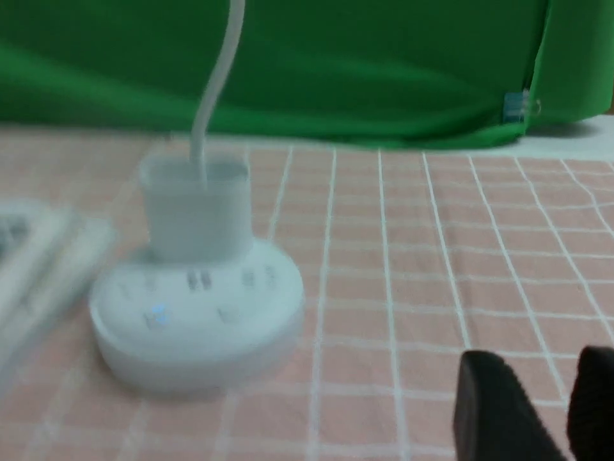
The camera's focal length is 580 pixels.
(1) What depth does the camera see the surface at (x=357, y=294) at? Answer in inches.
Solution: 16.3 inches from the camera.
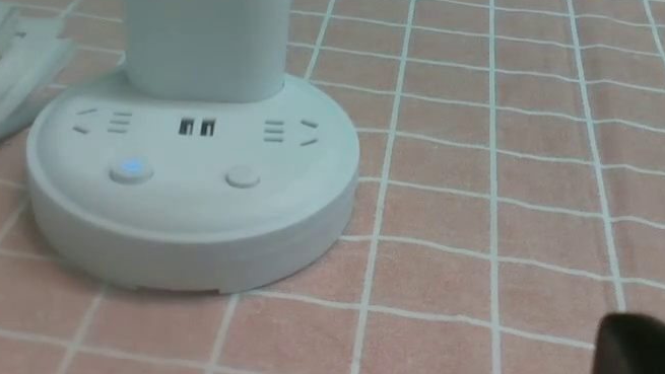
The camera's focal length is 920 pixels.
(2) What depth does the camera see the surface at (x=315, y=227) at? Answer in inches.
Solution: 13.7 inches from the camera.
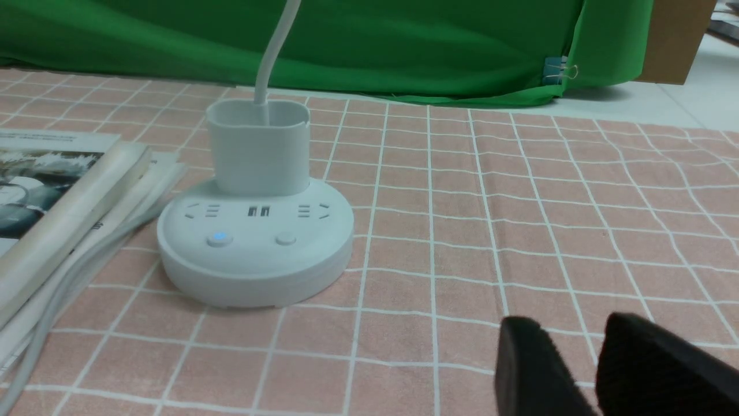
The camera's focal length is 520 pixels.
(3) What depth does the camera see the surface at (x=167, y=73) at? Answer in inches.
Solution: 24.8 inches from the camera.
